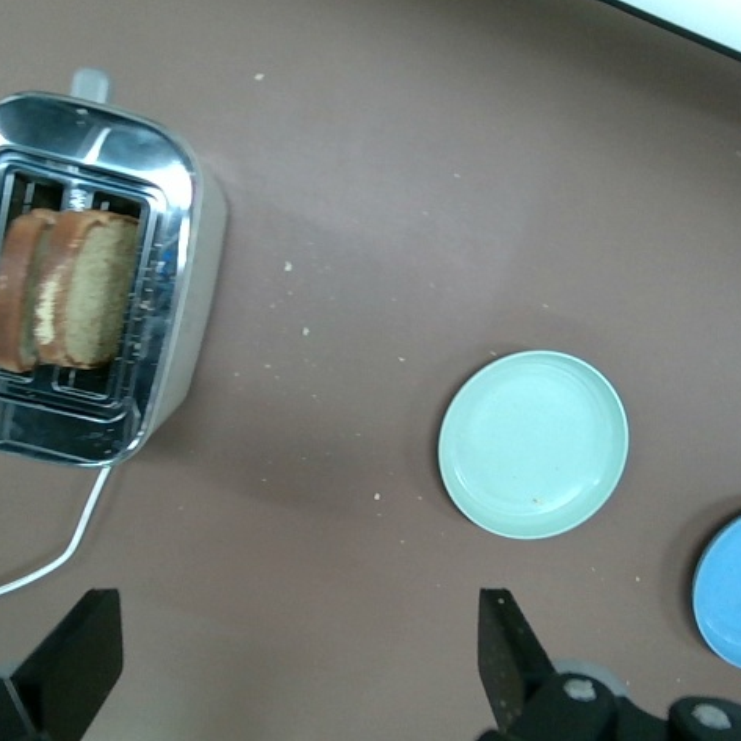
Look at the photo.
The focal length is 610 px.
Lining up the fingers on the bread slice at (86, 279) means moving them 0.153 m to the left and 0.101 m up.
The approach depth from the fingertips to the bread slice at (86, 279) is about 0.233 m.
The lateral offset of the toaster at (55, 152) from the gripper fingertips is 0.175 m to the left.
The axial distance from the jaws to the toaster is 0.243 m.
